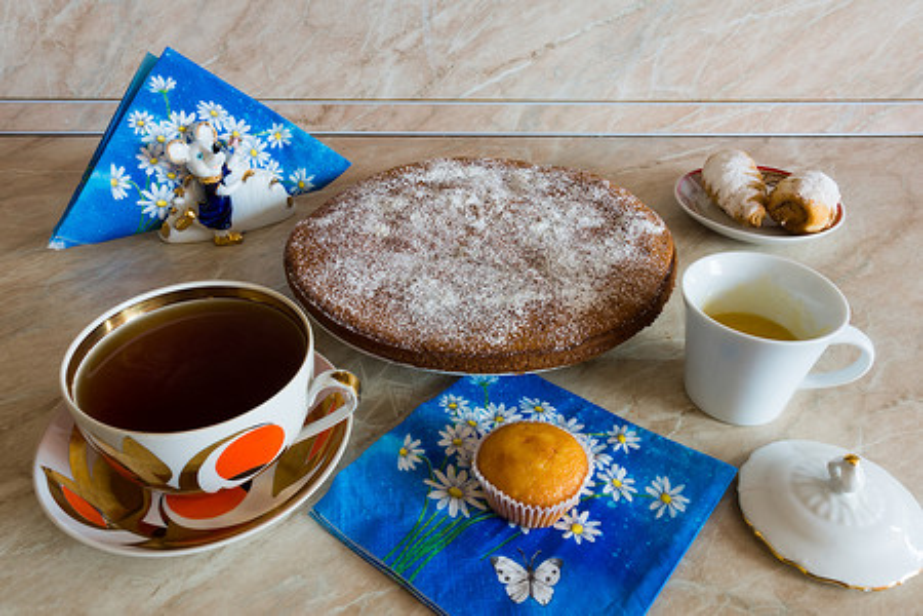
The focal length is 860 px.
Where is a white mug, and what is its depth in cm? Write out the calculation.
Pixel: (753, 358)
Edge pixels: (686, 339), (860, 331)
Apparent size = sqrt((860 - 686)**2 + (339 - 331)**2) = 174 px
True size ~ 9.2 cm
Depth = focal length * true size / apparent size = 860 * 9.2 / 174 = 45.5 cm
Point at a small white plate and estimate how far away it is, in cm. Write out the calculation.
Pixel: (173, 514)
Edge pixels: (42, 506), (333, 469)
Apparent size = sqrt((333 - 42)**2 + (506 - 469)**2) = 293 px
True size ~ 13.6 cm
Depth = focal length * true size / apparent size = 860 * 13.6 / 293 = 39.9 cm
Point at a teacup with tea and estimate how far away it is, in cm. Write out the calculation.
Pixel: (199, 385)
Edge pixels: (64, 395), (353, 376)
Apparent size = sqrt((353 - 64)**2 + (395 - 376)**2) = 290 px
True size ~ 13.5 cm
Depth = focal length * true size / apparent size = 860 * 13.5 / 290 = 40.0 cm
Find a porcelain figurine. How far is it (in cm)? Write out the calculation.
Pixel: (220, 194)
Edge pixels: (167, 157), (279, 220)
Apparent size = sqrt((279 - 167)**2 + (220 - 157)**2) = 129 px
True size ~ 9.1 cm
Depth = focal length * true size / apparent size = 860 * 9.1 / 129 = 60.7 cm
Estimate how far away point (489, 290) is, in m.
0.498
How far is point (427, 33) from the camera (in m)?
0.760
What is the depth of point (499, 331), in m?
0.464
